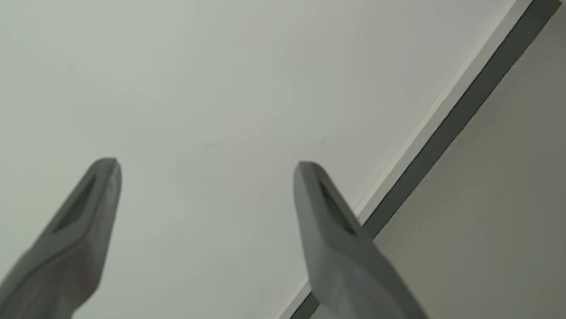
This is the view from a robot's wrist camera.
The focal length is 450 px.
Checking: how far is point column 46, row 264 from my camera right now (meters)? Tell me briefly. Somewhere near 0.072 m.
I need to know if point column 486, row 192 is closer than 0.5 m to the camera. Yes or no? no
Could you check which is nearer to the camera, point column 418, row 229 or point column 266, row 295? Tell me briefly. Point column 418, row 229 is in front.
what is distance between point column 486, row 192 and point column 514, row 302
Give it in meters. Tell me briefly. 0.161 m or so.
